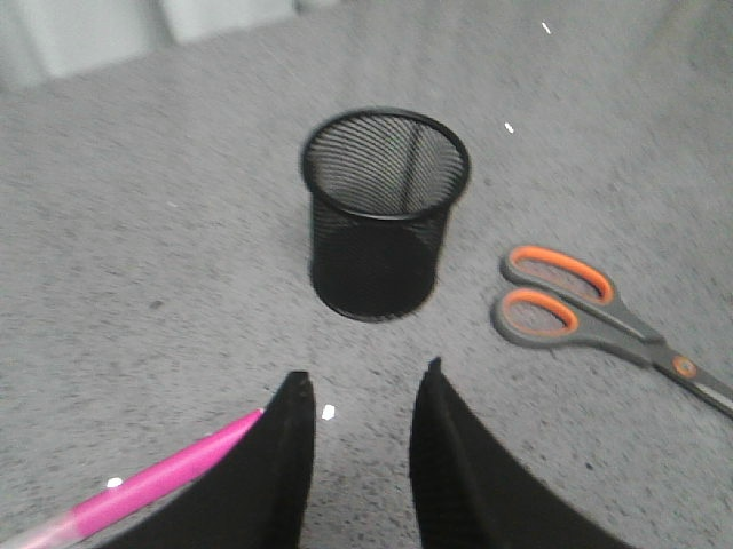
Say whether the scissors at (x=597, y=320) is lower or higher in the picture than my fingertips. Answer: higher
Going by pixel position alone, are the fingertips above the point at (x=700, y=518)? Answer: yes
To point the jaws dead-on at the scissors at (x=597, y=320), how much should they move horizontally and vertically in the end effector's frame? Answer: right: 14.0 cm, down: 8.5 cm
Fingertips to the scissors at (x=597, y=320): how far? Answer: 26.2 cm
